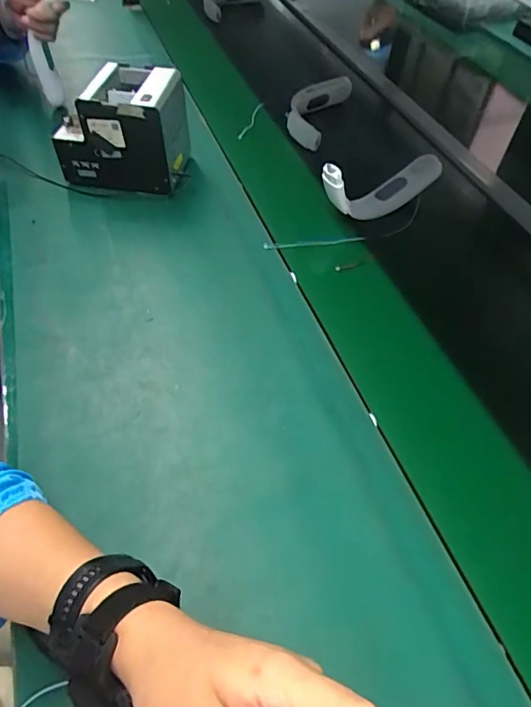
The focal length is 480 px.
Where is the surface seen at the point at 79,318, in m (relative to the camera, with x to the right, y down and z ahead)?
(-0.250, -0.047, 0.651)

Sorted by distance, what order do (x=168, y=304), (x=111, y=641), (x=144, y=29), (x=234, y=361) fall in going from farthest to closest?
(x=144, y=29) > (x=168, y=304) > (x=234, y=361) > (x=111, y=641)

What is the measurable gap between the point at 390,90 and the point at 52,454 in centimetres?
103.0

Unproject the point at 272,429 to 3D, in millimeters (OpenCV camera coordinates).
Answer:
(8, 87, 549)

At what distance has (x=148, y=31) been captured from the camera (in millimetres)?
1262

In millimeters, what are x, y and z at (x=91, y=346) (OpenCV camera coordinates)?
(-220, -9, 611)

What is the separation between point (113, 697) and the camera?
0.298 meters

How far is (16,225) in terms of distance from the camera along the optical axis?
760 millimetres

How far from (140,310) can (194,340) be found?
9.1 centimetres

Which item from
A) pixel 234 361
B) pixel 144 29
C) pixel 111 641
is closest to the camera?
pixel 111 641

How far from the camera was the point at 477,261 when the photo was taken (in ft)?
3.924

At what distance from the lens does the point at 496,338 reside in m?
1.281

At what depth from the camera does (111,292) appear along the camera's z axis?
673mm

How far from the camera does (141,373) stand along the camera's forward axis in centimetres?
58.4

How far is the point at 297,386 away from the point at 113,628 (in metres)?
0.340

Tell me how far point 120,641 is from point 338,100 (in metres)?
1.059

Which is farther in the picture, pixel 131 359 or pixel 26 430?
pixel 131 359

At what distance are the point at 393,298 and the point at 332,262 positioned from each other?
0.112 meters

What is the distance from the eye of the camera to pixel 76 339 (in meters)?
0.622

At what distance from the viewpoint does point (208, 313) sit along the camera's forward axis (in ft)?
2.125

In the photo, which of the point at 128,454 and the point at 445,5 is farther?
the point at 445,5

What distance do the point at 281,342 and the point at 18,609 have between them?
38.3cm

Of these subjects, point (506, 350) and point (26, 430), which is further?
point (506, 350)
